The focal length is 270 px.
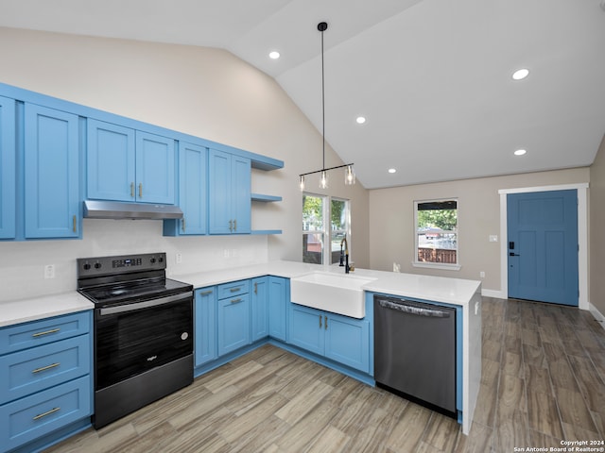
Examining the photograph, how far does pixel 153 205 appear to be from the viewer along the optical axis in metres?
2.42

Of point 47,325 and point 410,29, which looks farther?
point 410,29

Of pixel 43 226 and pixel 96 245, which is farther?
pixel 96 245

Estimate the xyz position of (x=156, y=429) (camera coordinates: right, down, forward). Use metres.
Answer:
(-1.02, 1.42, 1.87)

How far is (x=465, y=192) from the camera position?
5.41 metres

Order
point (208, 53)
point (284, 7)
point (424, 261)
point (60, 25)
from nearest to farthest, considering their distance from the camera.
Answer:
point (60, 25) → point (284, 7) → point (208, 53) → point (424, 261)

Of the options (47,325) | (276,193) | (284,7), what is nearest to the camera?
(47,325)

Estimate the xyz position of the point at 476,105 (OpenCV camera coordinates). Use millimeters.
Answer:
(2368, -1649, 3645)

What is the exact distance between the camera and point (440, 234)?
5.80 m

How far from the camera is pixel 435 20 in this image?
279cm

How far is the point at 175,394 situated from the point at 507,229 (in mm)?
5773

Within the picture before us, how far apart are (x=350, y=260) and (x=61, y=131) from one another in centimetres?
505

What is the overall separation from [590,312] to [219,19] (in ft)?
21.5

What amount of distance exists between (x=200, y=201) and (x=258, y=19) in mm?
1910

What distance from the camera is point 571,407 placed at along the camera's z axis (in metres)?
2.06

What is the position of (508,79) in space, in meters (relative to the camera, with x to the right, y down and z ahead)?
(2.47, -1.76, 3.22)

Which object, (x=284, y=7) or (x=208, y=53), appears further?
(x=208, y=53)

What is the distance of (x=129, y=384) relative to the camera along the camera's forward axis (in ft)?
6.55

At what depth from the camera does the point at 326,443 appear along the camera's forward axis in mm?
1758

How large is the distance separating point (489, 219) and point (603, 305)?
6.52 ft

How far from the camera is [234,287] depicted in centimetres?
277

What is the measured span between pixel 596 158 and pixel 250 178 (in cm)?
514

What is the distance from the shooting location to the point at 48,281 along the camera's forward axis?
2107mm
